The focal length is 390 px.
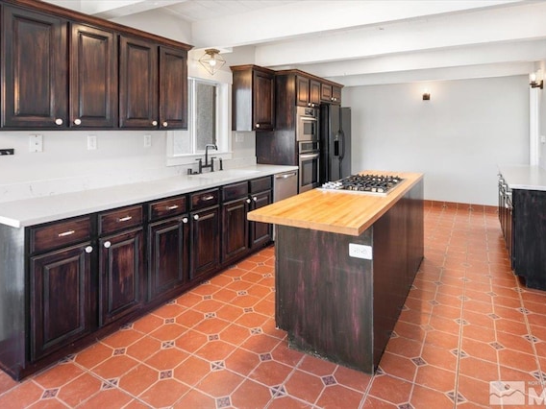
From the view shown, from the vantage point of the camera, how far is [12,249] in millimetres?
2198

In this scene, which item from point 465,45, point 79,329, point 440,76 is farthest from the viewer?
point 440,76

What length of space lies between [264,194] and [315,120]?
195 centimetres

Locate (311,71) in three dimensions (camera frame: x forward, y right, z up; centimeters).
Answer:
(642, 65, 221)

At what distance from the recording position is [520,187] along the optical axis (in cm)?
343

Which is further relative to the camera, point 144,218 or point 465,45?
point 465,45

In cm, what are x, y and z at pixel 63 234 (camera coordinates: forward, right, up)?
(233, -124, -18)

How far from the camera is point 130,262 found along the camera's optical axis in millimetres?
2797

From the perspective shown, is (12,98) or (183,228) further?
(183,228)

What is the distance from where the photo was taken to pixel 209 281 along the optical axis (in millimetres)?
3681

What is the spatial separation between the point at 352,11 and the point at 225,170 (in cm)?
233

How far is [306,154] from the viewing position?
18.4ft

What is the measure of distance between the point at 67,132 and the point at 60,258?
1141mm

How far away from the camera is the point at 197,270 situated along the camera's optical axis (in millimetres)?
3495

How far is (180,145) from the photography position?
14.0 feet

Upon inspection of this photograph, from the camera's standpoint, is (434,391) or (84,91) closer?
(434,391)

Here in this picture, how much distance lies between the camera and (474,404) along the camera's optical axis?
1.94m

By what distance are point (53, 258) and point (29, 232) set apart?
22 cm

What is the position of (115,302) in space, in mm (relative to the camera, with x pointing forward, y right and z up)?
(2699, -1085, -681)

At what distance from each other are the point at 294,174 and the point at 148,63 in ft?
8.30

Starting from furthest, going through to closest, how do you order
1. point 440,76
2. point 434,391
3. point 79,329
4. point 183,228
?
1. point 440,76
2. point 183,228
3. point 79,329
4. point 434,391

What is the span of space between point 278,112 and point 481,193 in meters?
4.34

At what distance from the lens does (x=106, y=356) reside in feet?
8.05
